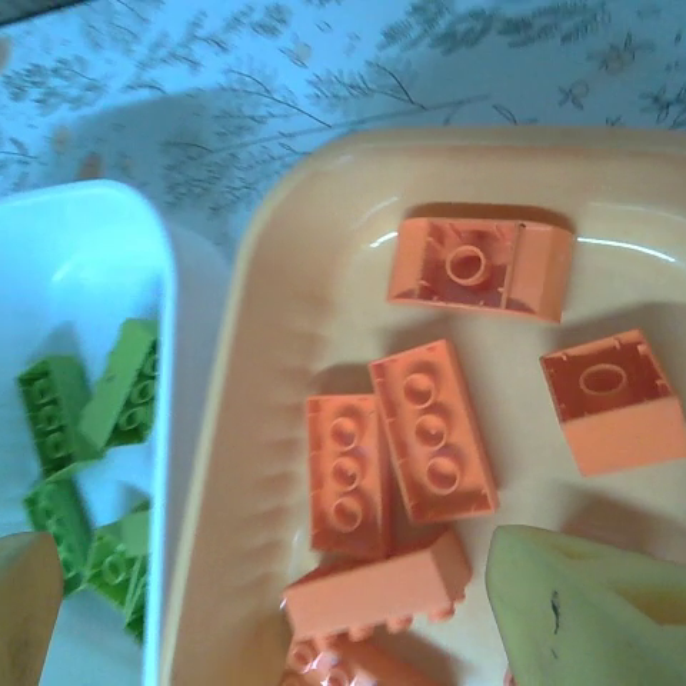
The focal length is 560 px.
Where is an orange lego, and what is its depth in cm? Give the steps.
Position in the image: (613, 396)
Edges: (597, 341), (635, 465)
Span in pixels = sqrt((635 - 597)**2 + (465 - 341)**2) = 130 px
Real span ~ 4.1 cm
Distance = focal length * real span / span in pixels = 560 * 4.1 / 130 = 17.7 cm
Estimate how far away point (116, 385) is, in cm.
26.8
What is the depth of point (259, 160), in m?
0.27
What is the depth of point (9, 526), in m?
0.33
